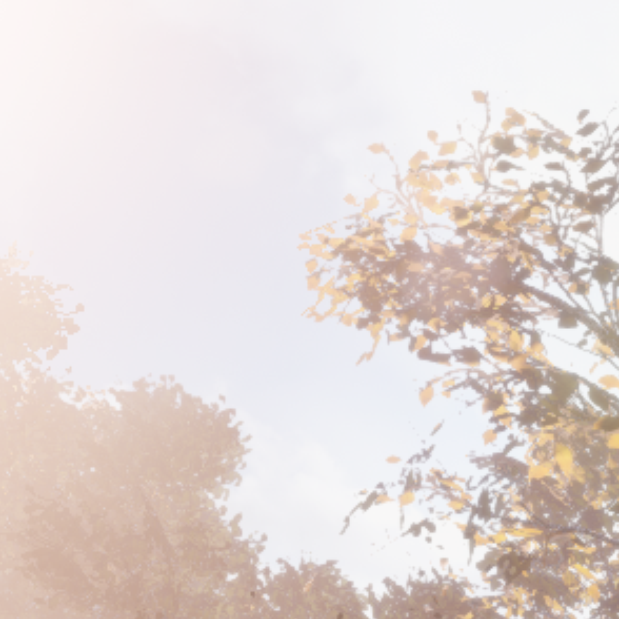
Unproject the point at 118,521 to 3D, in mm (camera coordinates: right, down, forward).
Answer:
(-16698, 17976, 63650)

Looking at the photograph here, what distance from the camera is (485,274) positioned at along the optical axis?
2615 cm

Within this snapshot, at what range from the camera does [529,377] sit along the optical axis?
26.5 meters

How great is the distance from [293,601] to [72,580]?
18581mm

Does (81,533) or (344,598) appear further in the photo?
(344,598)

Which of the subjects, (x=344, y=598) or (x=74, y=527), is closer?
(x=74, y=527)

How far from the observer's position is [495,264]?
80.0ft

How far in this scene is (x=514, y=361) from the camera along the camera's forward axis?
2618cm

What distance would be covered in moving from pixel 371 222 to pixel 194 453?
34525mm

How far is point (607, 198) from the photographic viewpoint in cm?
2150

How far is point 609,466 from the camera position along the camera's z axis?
49.5 metres

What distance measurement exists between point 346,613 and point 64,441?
43.1 metres

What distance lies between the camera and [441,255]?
26.7 metres

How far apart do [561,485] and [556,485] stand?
129cm

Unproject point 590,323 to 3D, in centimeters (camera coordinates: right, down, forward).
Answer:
(1070, 34, 2567)

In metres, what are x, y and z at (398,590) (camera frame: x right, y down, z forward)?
(7.23, 21.64, 57.46)

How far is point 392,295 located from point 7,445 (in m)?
47.5

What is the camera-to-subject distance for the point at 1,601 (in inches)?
2815

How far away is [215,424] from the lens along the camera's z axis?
5786 cm

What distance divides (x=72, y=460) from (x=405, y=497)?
6256 centimetres
